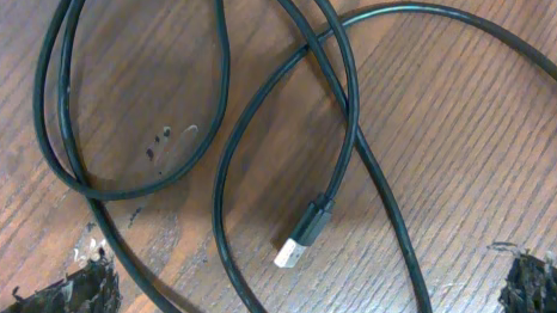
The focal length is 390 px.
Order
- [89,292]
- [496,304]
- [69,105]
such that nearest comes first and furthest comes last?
[89,292] → [496,304] → [69,105]

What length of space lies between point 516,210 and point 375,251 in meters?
0.064

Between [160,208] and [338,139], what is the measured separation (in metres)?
0.087

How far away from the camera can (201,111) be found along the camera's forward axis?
0.600ft

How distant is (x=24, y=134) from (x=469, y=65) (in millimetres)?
211

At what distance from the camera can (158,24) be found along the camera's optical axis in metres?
0.191

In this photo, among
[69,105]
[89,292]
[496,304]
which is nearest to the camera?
[89,292]

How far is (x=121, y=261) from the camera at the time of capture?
0.582 ft

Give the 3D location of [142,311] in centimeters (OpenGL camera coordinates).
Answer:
(-6.0, -6.9, -17.5)

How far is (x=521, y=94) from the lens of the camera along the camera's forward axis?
0.167 m

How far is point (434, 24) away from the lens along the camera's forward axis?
17.6cm

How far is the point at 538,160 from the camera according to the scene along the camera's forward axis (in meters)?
0.163

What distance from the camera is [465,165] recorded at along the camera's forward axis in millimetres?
167

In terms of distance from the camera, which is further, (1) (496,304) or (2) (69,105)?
(2) (69,105)

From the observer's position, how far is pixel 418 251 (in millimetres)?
165

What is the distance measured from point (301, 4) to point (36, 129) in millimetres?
136

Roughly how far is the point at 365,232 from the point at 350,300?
3.0 cm

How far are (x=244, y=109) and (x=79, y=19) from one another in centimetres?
9.5

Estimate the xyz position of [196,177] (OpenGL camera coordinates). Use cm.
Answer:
(-3.7, -1.0, -18.0)

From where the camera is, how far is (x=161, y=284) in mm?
176

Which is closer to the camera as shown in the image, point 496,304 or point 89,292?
point 89,292

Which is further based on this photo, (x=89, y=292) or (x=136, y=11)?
(x=136, y=11)

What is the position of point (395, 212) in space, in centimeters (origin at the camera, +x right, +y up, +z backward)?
(5.1, -2.4, -16.6)
